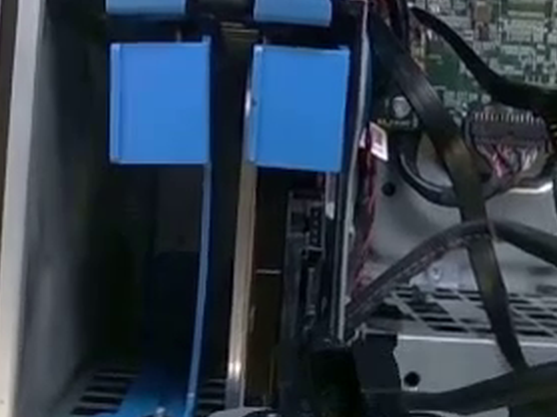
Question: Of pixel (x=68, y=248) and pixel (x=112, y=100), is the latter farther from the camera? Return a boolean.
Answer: False

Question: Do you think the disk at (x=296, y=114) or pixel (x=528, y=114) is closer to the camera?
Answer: The disk at (x=296, y=114) is the nearer one.

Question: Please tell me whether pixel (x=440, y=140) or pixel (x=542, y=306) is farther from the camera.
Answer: It's pixel (x=542, y=306).

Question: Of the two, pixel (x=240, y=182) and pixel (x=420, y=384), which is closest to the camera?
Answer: That's pixel (x=240, y=182).

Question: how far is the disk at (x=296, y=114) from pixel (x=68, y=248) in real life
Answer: Somewhere around 0.078 m.

